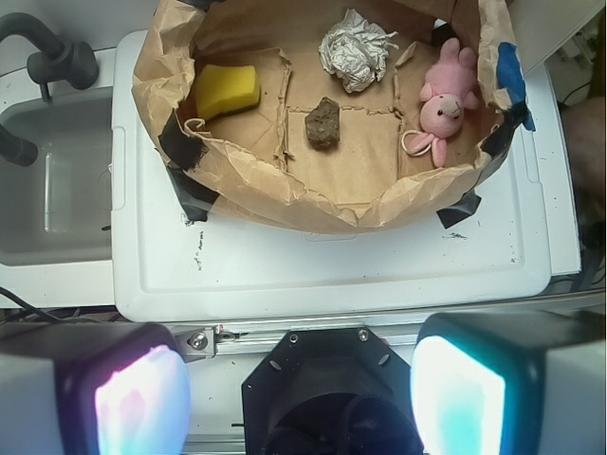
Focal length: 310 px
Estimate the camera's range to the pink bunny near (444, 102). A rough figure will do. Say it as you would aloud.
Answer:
Two hundred fifty-five millimetres.
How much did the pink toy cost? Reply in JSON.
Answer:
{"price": null, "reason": "can't tell from the photo"}
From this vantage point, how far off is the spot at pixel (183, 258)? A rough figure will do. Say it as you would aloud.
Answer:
Two hundred eighty-nine millimetres.
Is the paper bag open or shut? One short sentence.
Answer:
The paper bag is open.
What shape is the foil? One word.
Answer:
Ball
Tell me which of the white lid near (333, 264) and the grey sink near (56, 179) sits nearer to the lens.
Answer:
The white lid.
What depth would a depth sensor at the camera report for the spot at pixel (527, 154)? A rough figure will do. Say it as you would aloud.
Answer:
Two hundred eighty-six millimetres.
